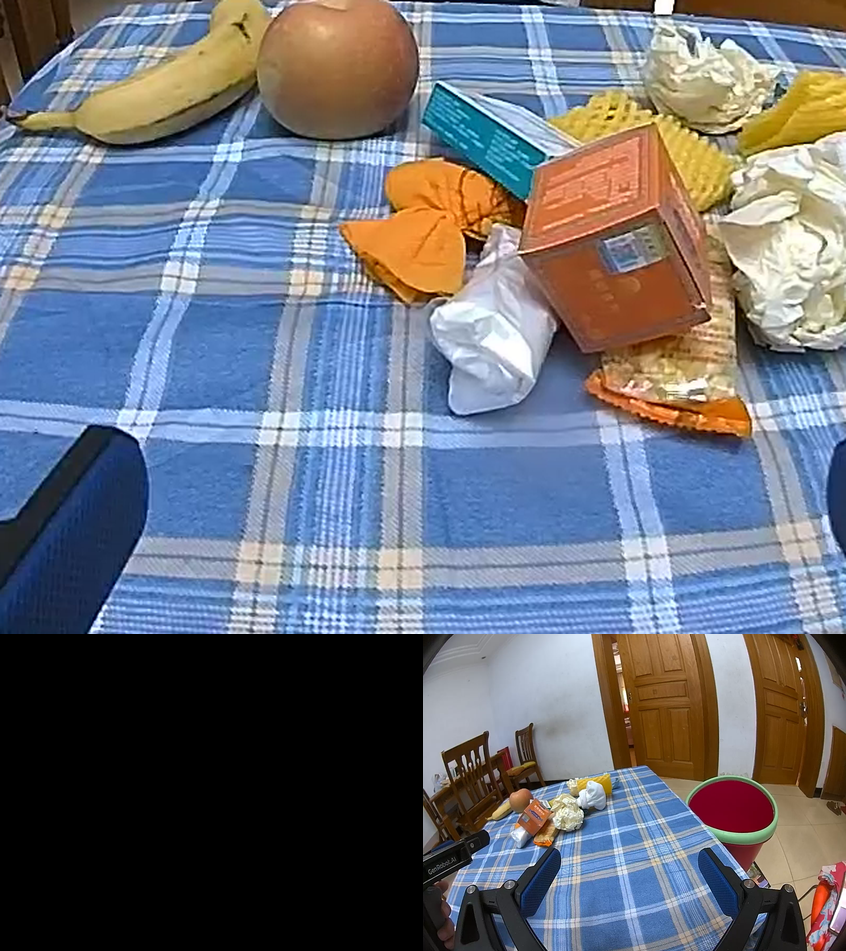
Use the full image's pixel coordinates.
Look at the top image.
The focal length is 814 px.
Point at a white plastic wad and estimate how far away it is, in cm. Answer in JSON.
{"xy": [496, 337], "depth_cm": 23.5}
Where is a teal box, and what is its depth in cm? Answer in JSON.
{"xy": [483, 135], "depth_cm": 31.3}
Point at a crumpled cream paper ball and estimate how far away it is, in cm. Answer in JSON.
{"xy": [807, 257], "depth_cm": 25.4}
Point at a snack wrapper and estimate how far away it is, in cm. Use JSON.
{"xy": [668, 377], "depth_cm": 24.3}
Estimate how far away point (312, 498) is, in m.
0.217
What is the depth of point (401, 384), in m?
0.254
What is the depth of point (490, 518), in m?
0.216
